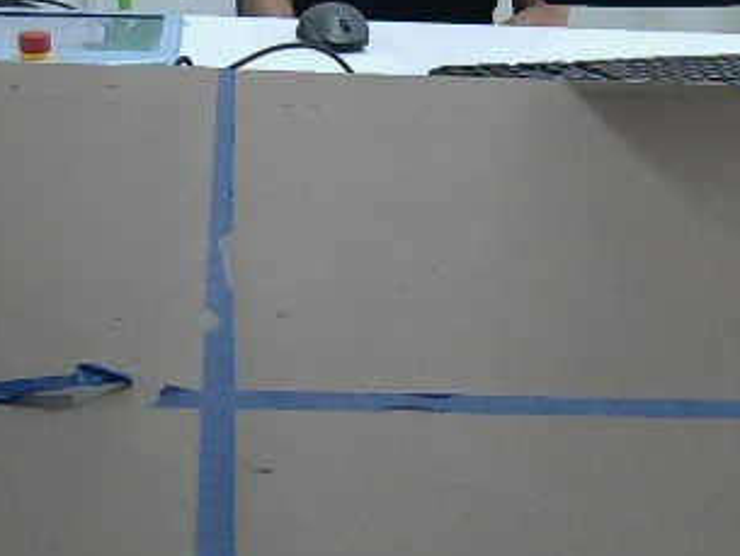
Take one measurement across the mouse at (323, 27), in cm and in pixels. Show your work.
Real size ≈ 7.8 cm
Opposite edges: (297, 27), (367, 27)
Size in the image = 367 − 297 = 70 px
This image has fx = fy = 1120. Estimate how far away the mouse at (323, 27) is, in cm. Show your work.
Distance = focal length × real size / size in the image = 1120 × 7.8 / 70 = 124.8 cm
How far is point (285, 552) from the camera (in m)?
0.27
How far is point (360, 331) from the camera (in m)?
0.38
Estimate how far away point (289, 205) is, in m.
0.48
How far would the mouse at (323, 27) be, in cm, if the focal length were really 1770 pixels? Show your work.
Distance = focal length × real size / size in the image = 1770 × 7.8 / 70 = 197.2 cm
